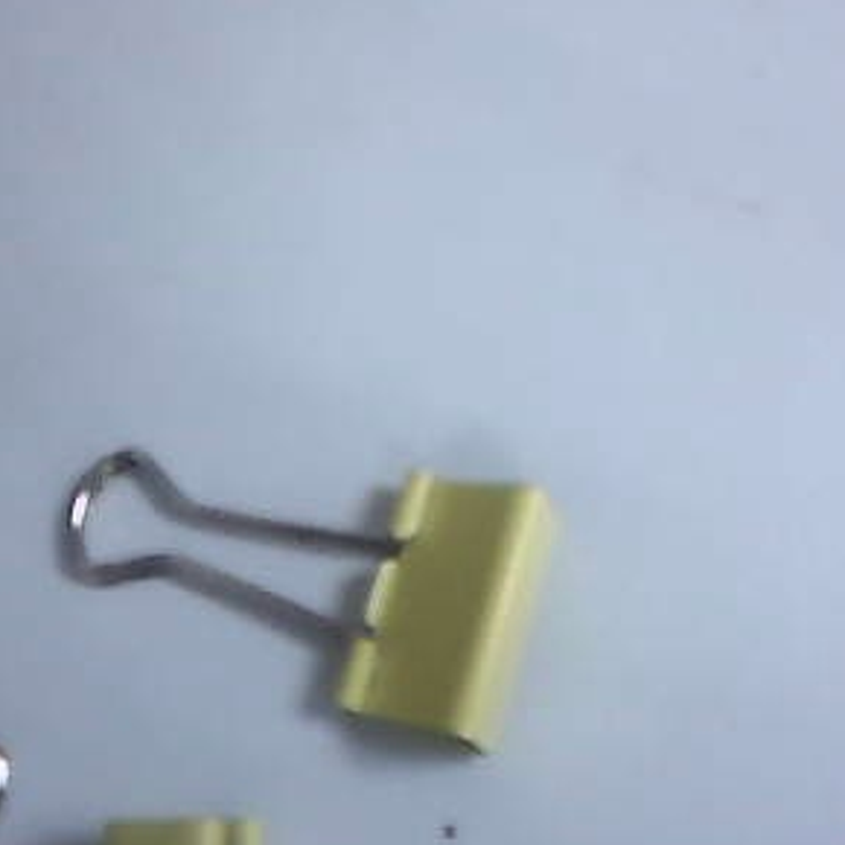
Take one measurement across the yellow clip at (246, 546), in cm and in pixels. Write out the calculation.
Actual span ≈ 4.9 cm
Opposite edges: (72, 498), (527, 624)
Apparent span = √((527 − 72)² + (624 − 498)²) = 472 px
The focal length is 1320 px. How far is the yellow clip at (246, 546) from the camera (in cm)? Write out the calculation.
Distance = focal length × actual span ÷ apparent span = 1320 × 4.9 ÷ 472 = 13.7 cm
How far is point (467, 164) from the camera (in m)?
0.15
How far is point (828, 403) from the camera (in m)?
0.14
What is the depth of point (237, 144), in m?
0.15
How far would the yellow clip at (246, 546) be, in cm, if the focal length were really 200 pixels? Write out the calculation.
Distance = focal length × actual span ÷ apparent span = 200 × 4.9 ÷ 472 = 2.1 cm
